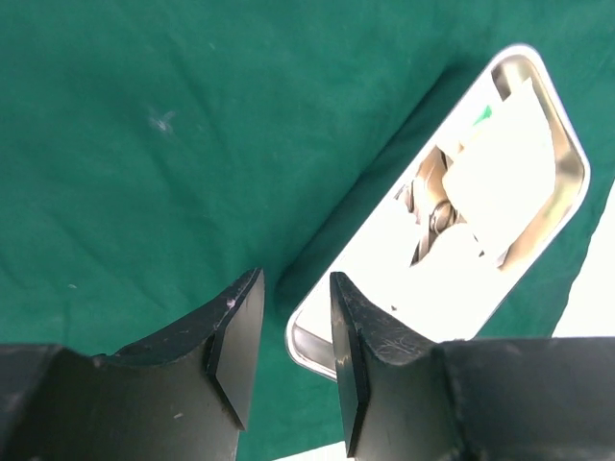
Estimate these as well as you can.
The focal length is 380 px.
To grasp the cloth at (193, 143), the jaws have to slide left.
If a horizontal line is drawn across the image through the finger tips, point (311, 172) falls above it.
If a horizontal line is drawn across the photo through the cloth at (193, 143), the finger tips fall below it.
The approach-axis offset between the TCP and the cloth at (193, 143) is 84mm.
